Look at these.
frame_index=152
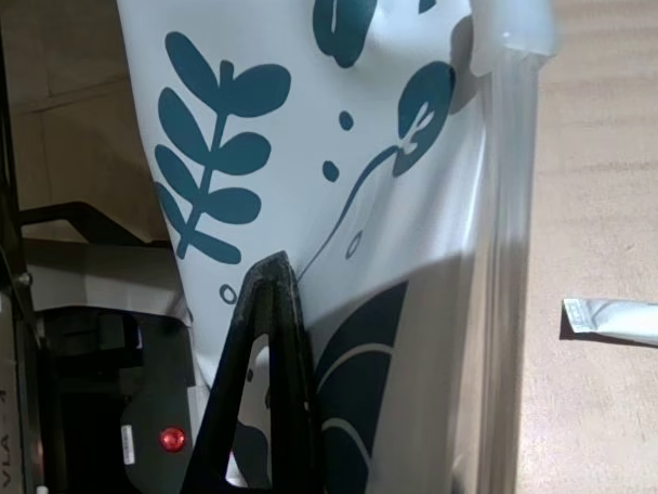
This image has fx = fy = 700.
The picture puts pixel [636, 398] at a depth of 237 mm.
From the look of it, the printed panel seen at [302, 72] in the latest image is 105 mm from the camera.
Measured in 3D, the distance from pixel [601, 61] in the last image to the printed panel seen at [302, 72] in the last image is 198 mm.
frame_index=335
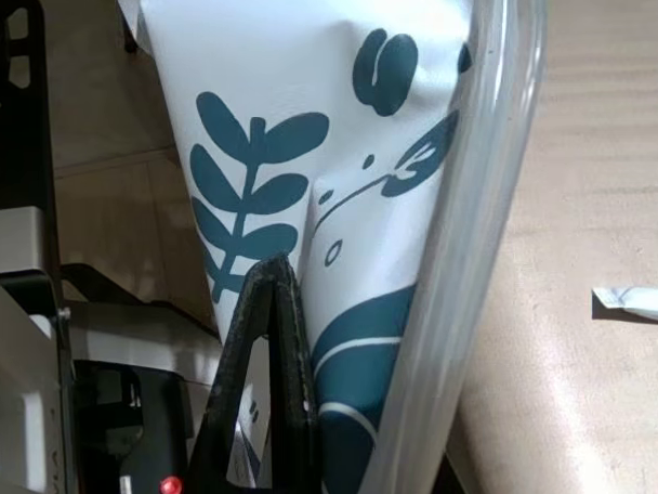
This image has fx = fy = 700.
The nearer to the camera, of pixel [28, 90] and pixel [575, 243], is pixel [575, 243].
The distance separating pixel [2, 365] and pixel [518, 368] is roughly 259 mm.
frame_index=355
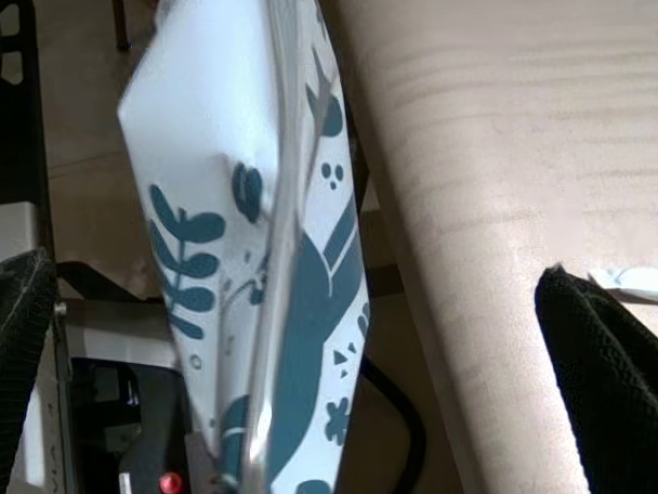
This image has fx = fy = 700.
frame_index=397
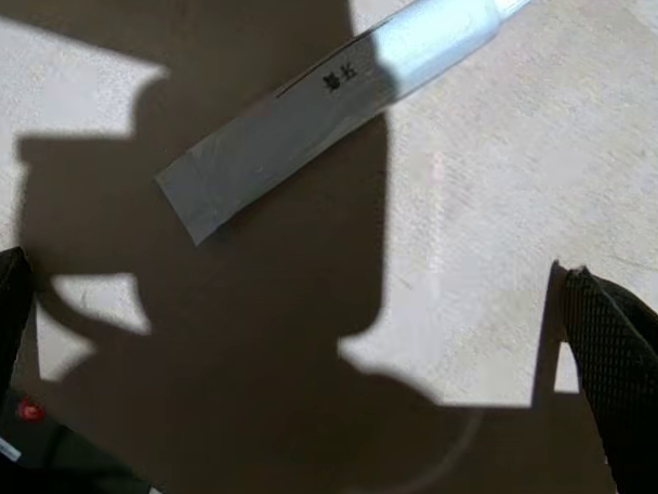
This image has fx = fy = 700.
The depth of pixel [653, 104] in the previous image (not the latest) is 350 mm.
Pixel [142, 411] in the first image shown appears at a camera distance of 731 mm.
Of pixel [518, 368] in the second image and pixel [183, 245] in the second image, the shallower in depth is pixel [518, 368] in the second image.
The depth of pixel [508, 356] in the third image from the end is 303 mm.
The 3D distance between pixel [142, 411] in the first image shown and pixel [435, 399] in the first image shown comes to 711 mm.
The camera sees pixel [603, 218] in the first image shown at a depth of 254 mm.
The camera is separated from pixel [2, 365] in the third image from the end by 355 mm.
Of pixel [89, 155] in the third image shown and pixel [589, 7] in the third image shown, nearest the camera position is pixel [589, 7] in the third image shown.
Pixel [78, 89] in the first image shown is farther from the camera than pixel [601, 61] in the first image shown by 813 mm.
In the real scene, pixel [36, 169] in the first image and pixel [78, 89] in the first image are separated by 144 mm, point to point.
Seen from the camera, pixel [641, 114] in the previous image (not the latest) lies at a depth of 348 mm.
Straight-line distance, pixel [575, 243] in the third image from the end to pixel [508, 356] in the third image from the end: 60 mm.
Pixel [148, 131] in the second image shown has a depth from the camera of 1166 mm.
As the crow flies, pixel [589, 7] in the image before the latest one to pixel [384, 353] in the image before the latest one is 734 mm.
